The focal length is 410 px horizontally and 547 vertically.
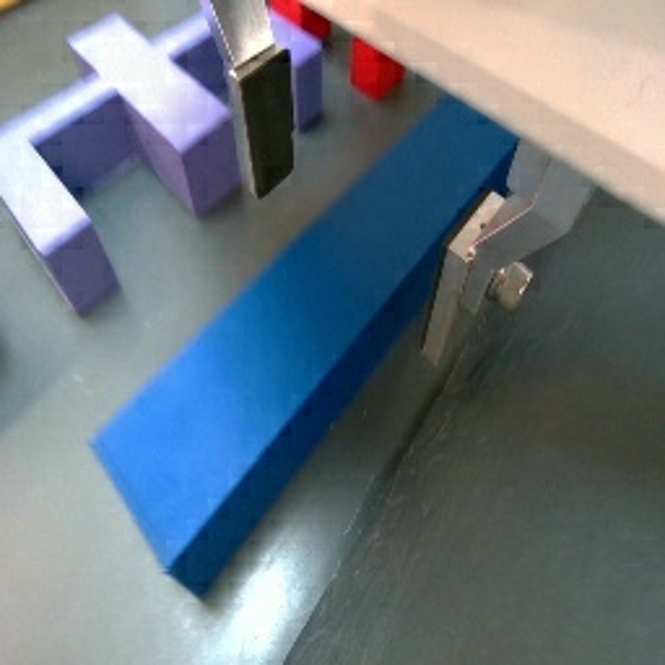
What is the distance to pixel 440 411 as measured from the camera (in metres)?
0.146

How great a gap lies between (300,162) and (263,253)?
0.053 meters

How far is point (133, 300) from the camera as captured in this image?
18.1cm

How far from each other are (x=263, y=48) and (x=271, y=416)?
3.88 inches

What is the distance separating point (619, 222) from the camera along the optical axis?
160 millimetres

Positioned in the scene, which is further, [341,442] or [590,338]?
[341,442]

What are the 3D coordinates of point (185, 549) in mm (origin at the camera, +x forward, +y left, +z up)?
(104, 36, -42)

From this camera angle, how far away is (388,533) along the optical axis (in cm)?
12.3

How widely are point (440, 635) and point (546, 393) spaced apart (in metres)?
0.063

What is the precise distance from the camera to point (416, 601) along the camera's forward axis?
10.3 centimetres

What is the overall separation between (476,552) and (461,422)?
0.130 ft

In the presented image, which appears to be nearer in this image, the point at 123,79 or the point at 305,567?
the point at 305,567

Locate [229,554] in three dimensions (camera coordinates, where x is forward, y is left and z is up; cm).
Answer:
(13.1, 3.1, -5.4)

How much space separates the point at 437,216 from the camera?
15.5 cm

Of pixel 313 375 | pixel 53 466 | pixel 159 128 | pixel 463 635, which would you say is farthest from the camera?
pixel 159 128

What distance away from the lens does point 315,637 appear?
114mm

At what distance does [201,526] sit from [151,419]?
29mm

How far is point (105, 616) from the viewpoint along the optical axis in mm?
128

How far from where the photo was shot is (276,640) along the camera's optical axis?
126 millimetres

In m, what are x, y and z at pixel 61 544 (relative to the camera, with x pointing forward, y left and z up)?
(0.137, 0.090, -0.054)

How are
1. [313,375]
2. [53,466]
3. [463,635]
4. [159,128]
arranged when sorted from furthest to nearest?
[159,128] → [53,466] → [313,375] → [463,635]

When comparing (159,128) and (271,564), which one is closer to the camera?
(271,564)

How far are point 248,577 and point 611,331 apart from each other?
13.0cm
